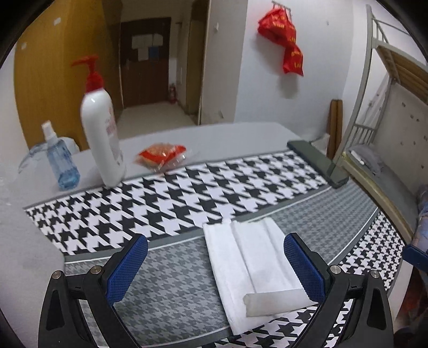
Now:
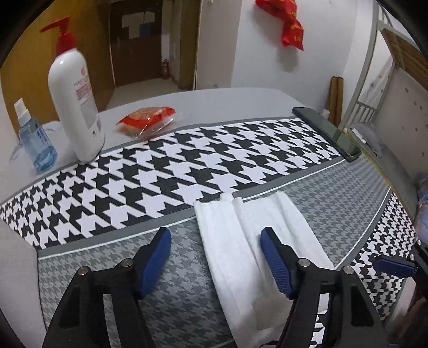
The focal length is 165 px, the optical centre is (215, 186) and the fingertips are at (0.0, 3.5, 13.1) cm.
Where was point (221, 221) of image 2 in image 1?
[222, 238]
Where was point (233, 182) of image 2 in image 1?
[232, 210]
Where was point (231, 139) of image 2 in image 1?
[231, 174]
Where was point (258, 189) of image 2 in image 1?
[251, 216]
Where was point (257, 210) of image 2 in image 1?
[249, 231]
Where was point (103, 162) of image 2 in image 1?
[126, 189]
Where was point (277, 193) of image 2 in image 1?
[264, 219]
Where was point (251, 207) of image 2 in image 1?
[245, 229]
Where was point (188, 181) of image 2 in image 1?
[197, 209]
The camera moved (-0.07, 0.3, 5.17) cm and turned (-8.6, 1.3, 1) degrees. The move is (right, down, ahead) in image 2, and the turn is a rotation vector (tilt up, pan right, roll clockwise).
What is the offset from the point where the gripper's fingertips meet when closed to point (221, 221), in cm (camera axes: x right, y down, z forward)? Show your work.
In image 1: (222, 238)
Lens distortion: small
With the camera's turn undone = (222, 238) rotated by (8.6, -1.3, -1) degrees = (219, 212)
Disparity in y = 212 - 221 = -9 px, too small to triangulate
Estimated depth ≈ 12.5 cm
Right of the camera = (x - centre x) × depth / focal length = (221 - 215) × 12.5 / 165 = 0.5 cm
Down from the camera = (y - centre y) × depth / focal length = (221 - 186) × 12.5 / 165 = 2.7 cm
Offset = (right, down, depth) - fingertips = (0.5, 2.7, 12.5) - (0.0, 3.5, 13.1) = (0.5, -0.8, -0.6) cm
Between the fingers? yes
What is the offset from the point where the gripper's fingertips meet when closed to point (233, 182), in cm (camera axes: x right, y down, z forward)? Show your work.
In image 1: (232, 210)
Lens distortion: small
With the camera's turn undone = (232, 210) rotated by (8.6, -1.3, -1) degrees = (228, 185)
Disparity in x = 228 - 233 = -5 px, too small to triangulate
Estimated depth ≈ 16.6 cm
Right of the camera = (x - centre x) × depth / focal length = (233 - 215) × 16.6 / 165 = 1.8 cm
Down from the camera = (y - centre y) × depth / focal length = (182 - 186) × 16.6 / 165 = -0.4 cm
Offset = (right, down, depth) - fingertips = (1.8, -0.4, 16.6) - (0.0, 3.5, 13.1) = (1.8, -3.9, 3.5) cm
Between the fingers? no
